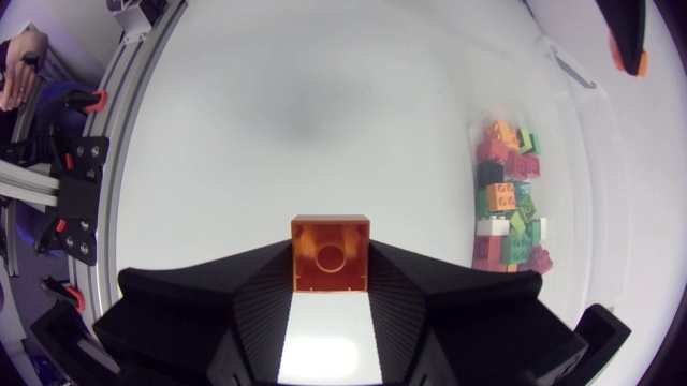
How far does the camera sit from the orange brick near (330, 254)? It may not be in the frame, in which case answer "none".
95 millimetres
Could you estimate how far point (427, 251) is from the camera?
259 millimetres
